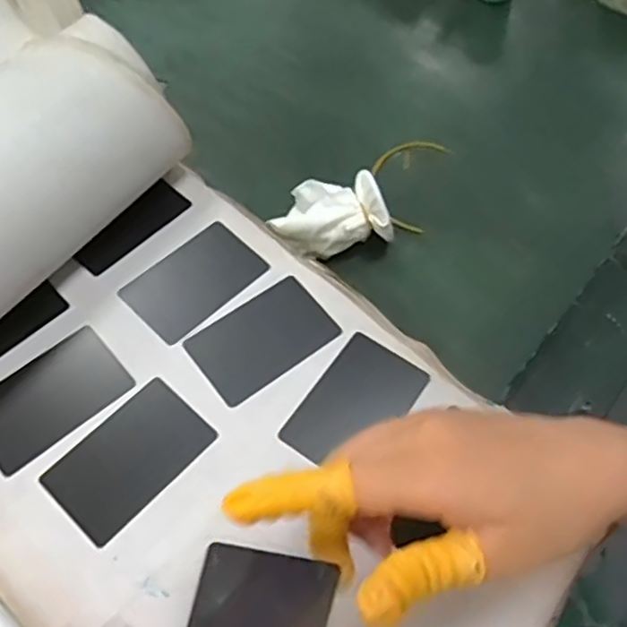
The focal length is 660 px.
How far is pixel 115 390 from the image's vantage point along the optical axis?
378mm

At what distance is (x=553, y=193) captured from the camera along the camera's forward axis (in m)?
0.52

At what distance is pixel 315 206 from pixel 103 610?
0.944 ft

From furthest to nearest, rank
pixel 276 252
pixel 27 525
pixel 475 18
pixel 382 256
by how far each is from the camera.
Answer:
1. pixel 475 18
2. pixel 382 256
3. pixel 276 252
4. pixel 27 525

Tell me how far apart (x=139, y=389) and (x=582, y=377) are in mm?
293

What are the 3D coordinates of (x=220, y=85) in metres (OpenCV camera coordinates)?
(-0.081, -0.199, 0.571)

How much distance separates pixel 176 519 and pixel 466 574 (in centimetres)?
16.3

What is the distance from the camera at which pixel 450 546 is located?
24.9cm

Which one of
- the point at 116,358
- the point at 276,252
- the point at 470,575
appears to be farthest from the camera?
the point at 276,252

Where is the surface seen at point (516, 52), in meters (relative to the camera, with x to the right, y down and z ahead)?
(0.184, -0.237, 0.594)

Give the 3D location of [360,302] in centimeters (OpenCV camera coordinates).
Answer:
(3.0, -0.7, 42.2)

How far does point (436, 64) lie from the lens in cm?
59.1

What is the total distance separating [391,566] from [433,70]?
0.47 meters

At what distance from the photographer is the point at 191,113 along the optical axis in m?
0.55

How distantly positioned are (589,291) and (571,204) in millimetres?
77

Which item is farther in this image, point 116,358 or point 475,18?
point 475,18

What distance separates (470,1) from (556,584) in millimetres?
544

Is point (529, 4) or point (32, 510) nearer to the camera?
point (32, 510)

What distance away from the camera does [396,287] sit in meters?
0.47

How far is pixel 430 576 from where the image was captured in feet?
0.79

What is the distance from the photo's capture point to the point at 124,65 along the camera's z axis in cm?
40.7

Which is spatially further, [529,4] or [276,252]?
[529,4]

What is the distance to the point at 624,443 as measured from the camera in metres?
0.31
